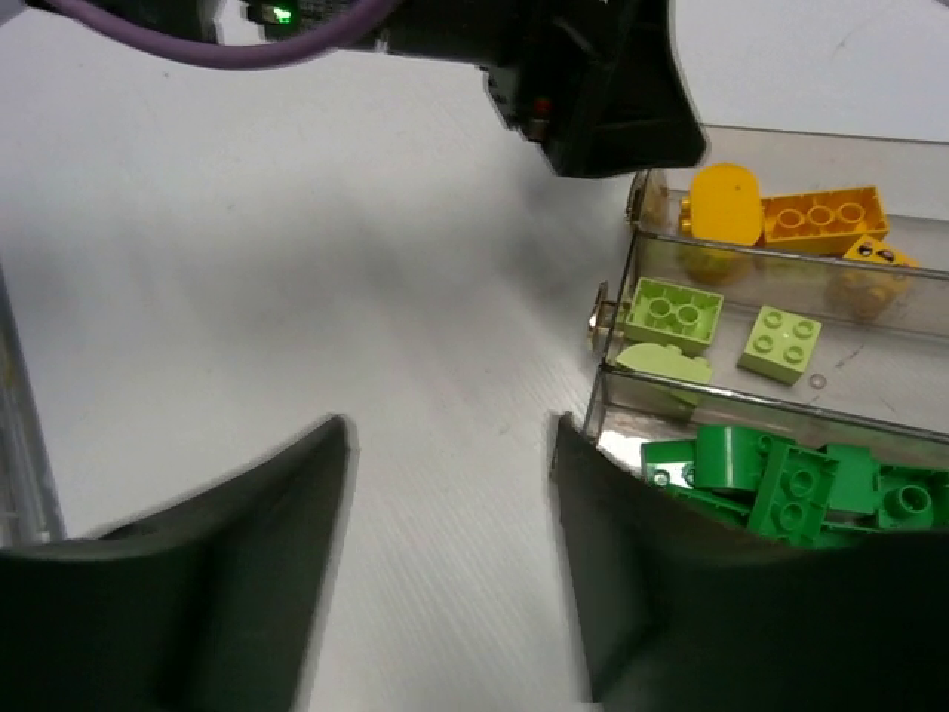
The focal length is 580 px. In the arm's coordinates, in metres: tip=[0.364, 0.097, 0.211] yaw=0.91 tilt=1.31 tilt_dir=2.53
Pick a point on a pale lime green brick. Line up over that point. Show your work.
Pale lime green brick: pixel (782, 340)
Spot straight below the gripper: (530, 535)
Error right in the image ≈ 0.143 m
Error up in the image ≈ 0.096 m
Image right, in the arm's axes = (cos(yaw), sin(yaw)) = (cos(0.91), sin(0.91)) = (0.614, 0.790)
Image up, in the arm's axes = (-sin(yaw), cos(yaw)) = (-0.790, 0.614)
Move = error right × image right + error up × image up = 0.143 × (0.614, 0.790) + 0.096 × (-0.790, 0.614) = (0.012, 0.172) m
Target = tip + move = (0.364, 0.097) + (0.012, 0.172) = (0.376, 0.269) m
Length of the move = √(0.012² + 0.172²) = 0.172 m
Lined up to begin with (within 0.02 m)? 0.172 ≥ 0.02, so no
